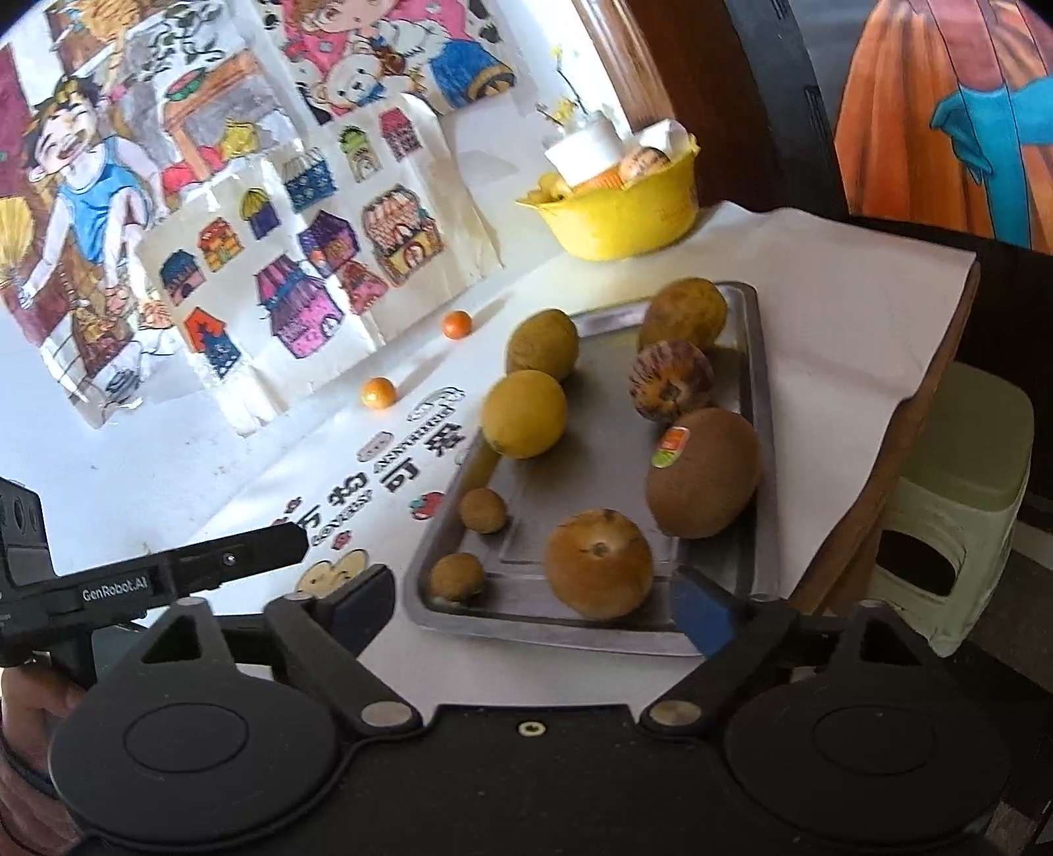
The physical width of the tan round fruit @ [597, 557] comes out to 48 millimeters.
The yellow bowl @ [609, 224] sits 461 millimeters from the camera.
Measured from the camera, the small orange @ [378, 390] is 482 millimeters away.
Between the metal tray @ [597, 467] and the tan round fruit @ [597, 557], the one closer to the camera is the tan round fruit.
